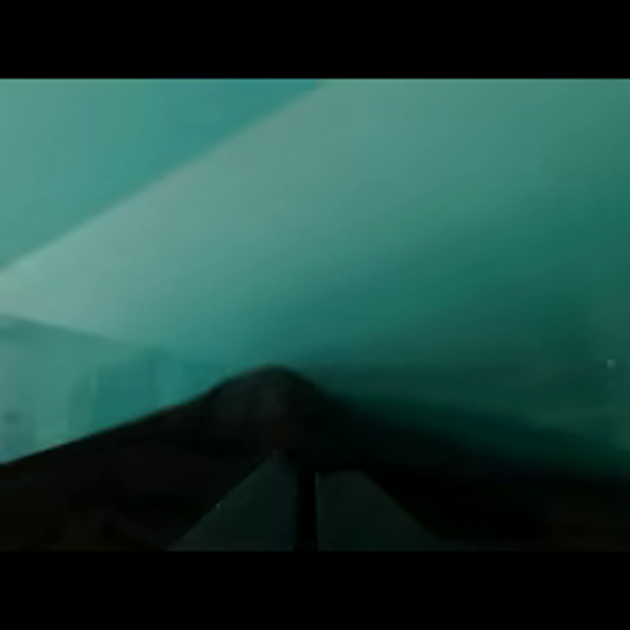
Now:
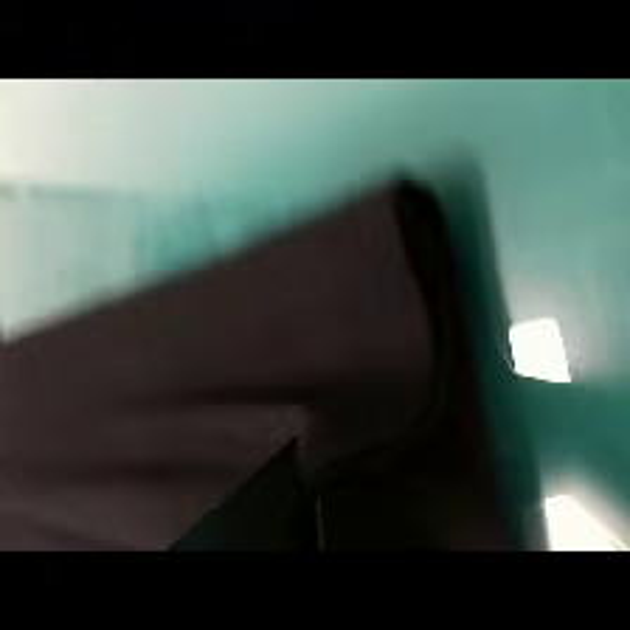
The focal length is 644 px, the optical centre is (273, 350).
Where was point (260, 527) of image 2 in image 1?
on the gripper
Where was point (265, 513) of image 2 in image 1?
on the gripper
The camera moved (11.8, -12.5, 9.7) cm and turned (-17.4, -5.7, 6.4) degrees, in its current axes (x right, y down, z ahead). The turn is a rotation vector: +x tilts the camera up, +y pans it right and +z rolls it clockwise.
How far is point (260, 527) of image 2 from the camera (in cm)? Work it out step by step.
In image 1: it moves with the camera, so can't triangulate
Estimated depth ≈ 13.6 cm
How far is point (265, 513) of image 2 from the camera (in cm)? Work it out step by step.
In image 1: it moves with the camera, so can't triangulate
Estimated depth ≈ 14.2 cm
